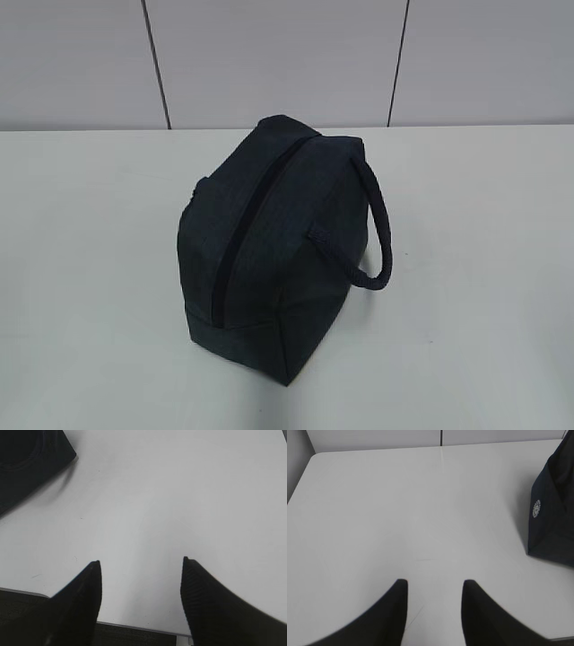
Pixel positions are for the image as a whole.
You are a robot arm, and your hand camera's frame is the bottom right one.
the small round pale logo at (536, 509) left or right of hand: right
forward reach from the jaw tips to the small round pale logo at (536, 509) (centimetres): 31
